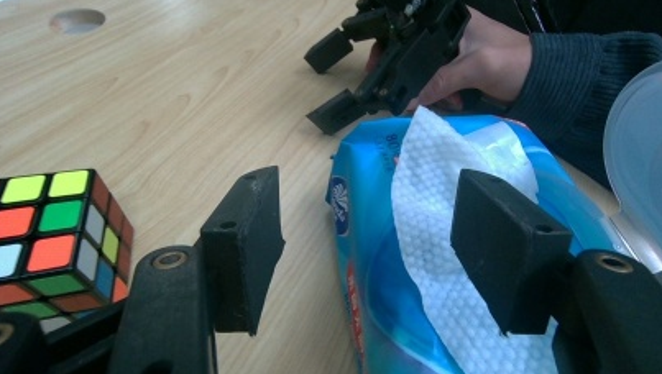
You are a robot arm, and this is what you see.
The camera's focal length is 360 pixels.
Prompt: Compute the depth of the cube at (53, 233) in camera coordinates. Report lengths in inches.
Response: approximately 5.9 inches

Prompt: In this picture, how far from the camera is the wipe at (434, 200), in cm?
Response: approximately 15.0 centimeters

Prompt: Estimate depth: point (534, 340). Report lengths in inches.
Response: approximately 4.9 inches

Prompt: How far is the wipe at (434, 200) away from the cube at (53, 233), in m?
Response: approximately 0.161 meters

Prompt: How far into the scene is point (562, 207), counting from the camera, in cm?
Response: approximately 15.6 centimeters

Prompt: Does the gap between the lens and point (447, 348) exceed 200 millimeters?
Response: nope

